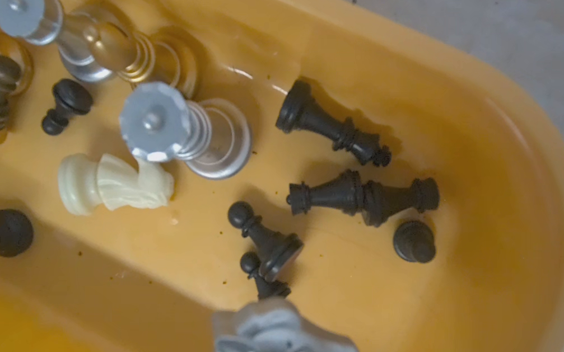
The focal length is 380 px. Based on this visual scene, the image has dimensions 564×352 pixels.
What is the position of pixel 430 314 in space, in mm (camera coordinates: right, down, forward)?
(61, 54, 155)

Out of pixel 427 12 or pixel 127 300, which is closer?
pixel 427 12

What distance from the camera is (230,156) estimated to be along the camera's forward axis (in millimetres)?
151

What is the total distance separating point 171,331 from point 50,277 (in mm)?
65

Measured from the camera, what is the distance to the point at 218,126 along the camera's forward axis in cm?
14.5

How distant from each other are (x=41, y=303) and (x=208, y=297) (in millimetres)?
85

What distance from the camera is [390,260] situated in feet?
0.523

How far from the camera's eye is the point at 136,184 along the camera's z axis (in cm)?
15.5

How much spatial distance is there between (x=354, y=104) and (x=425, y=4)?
0.160 feet

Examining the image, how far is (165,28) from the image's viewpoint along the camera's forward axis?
0.158m

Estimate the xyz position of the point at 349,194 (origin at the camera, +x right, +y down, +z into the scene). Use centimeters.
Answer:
(2.6, 0.7, 14.8)

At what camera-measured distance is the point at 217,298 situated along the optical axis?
171 mm

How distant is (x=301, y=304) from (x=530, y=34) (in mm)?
138

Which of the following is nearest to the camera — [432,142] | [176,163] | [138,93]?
[138,93]

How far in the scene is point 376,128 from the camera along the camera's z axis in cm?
15.1

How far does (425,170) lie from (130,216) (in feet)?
0.431

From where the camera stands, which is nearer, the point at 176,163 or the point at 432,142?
the point at 432,142

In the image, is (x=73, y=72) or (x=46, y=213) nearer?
(x=73, y=72)

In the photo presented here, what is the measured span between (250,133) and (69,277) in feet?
0.363

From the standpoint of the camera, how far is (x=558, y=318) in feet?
0.308

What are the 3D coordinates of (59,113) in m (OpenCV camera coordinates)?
(-0.098, -0.025, 0.165)

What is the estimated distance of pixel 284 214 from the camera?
0.536 ft

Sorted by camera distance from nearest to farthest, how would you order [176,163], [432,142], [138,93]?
[138,93] < [432,142] < [176,163]
